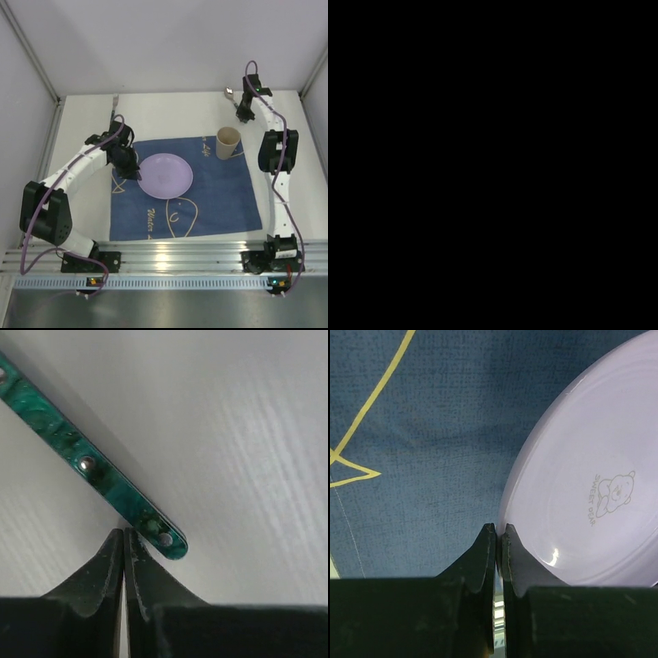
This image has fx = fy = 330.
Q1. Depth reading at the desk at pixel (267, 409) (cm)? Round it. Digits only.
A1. 13

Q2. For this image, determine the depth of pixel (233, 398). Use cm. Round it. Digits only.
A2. 13

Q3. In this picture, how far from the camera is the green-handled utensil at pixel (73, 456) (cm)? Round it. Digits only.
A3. 13

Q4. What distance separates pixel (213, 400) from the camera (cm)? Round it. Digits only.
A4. 13

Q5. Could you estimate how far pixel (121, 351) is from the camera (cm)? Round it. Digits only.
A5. 12

